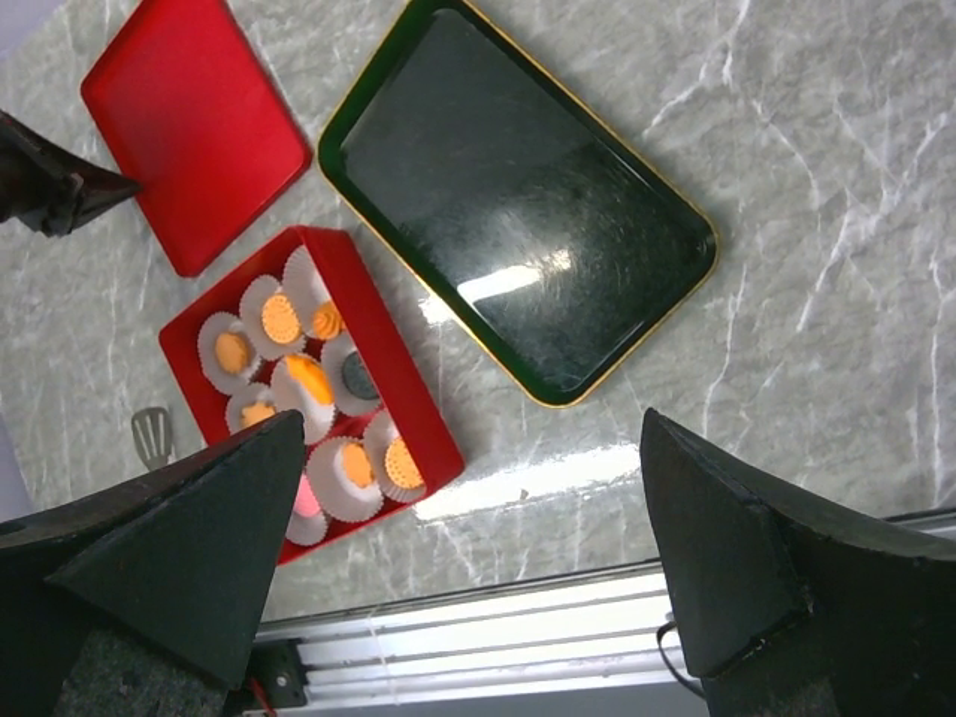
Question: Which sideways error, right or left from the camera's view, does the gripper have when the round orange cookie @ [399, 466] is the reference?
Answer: right

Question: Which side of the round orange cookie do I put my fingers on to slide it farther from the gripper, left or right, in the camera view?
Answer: right

